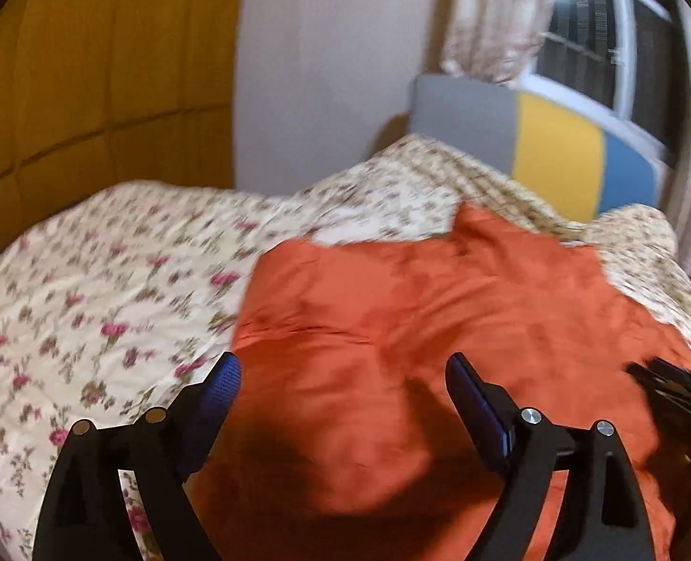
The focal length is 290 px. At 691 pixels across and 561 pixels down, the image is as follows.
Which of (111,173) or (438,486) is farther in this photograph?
(111,173)

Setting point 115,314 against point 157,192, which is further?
point 157,192

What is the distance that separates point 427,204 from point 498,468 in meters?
0.622

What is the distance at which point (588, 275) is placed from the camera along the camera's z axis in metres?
0.261

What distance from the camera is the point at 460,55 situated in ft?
2.683

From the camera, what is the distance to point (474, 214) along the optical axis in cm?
29.9

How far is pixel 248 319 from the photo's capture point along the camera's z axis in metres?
0.171

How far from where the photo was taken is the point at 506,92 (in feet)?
2.477

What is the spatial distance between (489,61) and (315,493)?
1259mm

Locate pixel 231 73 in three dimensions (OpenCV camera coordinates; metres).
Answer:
(-0.598, -1.089, 1.161)

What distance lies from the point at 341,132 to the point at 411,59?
48.9 cm

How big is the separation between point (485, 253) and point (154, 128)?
124.2cm

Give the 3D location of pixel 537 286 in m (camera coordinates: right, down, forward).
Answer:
(0.183, 0.006, 0.235)

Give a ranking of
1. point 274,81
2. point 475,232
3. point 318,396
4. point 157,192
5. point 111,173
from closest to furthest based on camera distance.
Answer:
point 318,396, point 475,232, point 157,192, point 111,173, point 274,81

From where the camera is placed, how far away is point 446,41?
0.782m

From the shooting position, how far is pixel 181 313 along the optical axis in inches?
9.18

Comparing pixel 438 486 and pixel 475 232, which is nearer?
pixel 438 486

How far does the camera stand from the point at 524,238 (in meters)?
0.281

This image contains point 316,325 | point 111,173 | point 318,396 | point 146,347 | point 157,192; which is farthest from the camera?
point 111,173

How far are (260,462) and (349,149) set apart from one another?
1.378m

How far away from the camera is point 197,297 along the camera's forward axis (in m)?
0.252

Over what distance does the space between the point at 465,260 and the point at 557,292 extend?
0.332 ft

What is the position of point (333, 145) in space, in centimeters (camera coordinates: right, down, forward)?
(-5.7, -65.1, 130.4)
